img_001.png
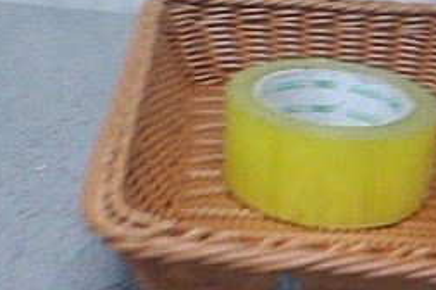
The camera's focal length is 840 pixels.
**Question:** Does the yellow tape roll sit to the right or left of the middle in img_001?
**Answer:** Right.

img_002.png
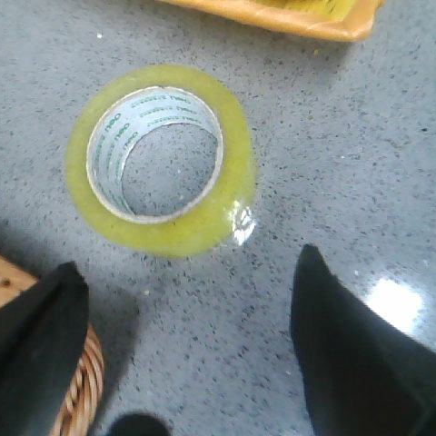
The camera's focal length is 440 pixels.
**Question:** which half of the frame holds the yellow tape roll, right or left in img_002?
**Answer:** Left.

